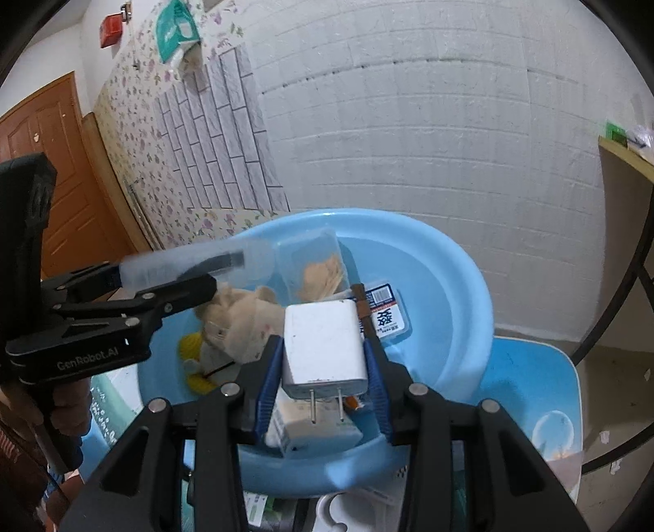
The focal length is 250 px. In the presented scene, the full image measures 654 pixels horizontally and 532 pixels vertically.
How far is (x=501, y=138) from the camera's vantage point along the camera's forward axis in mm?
376

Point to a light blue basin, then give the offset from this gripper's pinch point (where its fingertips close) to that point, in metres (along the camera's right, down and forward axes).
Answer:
[458,261], offset (0.094, -0.047, 0.030)

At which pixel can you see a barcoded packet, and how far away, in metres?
(386,313), 0.210 metres

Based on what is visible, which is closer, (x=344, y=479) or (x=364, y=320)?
(x=344, y=479)

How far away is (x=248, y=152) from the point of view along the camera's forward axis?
72.3 cm

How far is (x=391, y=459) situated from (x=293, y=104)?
71.7cm

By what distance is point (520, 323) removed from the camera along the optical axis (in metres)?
0.623

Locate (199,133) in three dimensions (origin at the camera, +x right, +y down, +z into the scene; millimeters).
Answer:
(-472, -540, 751)

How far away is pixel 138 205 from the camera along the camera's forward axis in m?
1.031

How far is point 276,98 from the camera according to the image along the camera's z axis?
0.555 metres

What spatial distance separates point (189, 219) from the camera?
1.163 m

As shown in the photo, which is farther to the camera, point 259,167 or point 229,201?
point 229,201

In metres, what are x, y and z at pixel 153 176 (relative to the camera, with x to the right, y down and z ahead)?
(-0.954, -0.553, 1.082)

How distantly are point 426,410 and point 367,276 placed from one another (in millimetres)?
193

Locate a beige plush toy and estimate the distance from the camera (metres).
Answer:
[240,319], 0.136 metres

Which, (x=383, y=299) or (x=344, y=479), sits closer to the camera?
(x=344, y=479)

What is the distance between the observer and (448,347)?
0.449ft

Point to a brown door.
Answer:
(78, 194)

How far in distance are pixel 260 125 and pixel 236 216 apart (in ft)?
1.366

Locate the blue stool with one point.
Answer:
(531, 392)

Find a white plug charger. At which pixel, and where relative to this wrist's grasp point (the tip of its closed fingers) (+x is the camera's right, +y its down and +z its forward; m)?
(322, 347), offset (-0.002, -0.005, -0.022)

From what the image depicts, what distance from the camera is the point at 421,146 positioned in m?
0.488

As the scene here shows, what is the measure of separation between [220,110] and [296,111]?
303 mm
